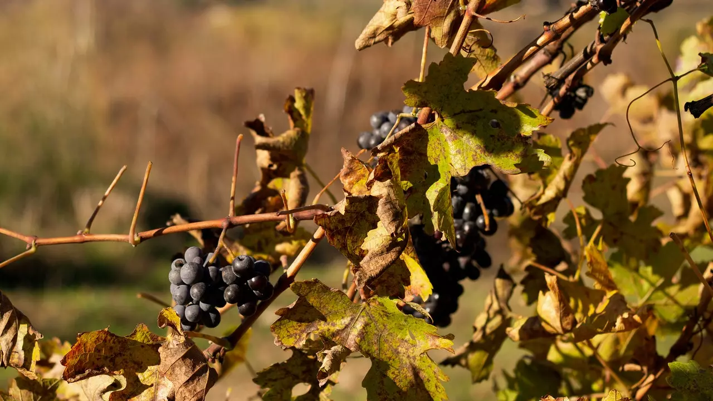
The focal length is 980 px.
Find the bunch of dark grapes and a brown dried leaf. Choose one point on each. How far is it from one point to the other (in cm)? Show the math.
Bunch of dark grapes: at (466, 241), depth ≈ 94.1 cm
Brown dried leaf: at (555, 308), depth ≈ 83.2 cm
Difference in the image plane ≈ 8.2 cm
Depth difference = 94.1 − 83.2 = 10.9 cm
Straight-line distance = √(difference in the image plane² + depth difference²) = √(8.2² + 10.9²) = 13.6 cm
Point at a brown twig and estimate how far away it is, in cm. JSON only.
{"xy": [267, 302], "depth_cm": 77.5}
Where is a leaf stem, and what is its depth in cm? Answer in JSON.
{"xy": [138, 206], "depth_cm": 74.0}
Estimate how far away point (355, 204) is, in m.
0.714
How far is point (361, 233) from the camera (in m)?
0.729
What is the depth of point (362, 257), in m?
0.736
